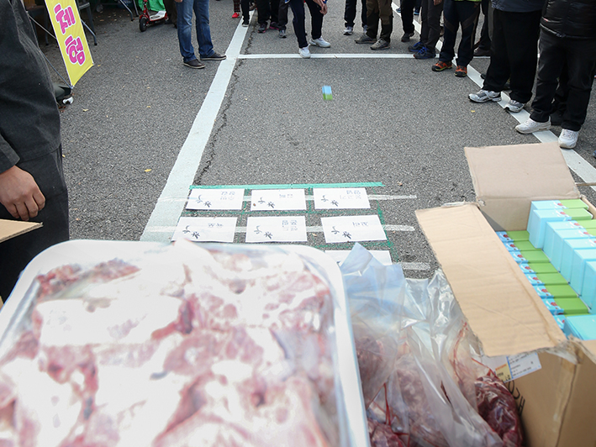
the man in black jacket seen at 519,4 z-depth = 14.4 feet
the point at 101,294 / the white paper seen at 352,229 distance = 6.0 feet
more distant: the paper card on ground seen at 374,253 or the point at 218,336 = the paper card on ground seen at 374,253
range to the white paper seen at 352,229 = 10.6 feet
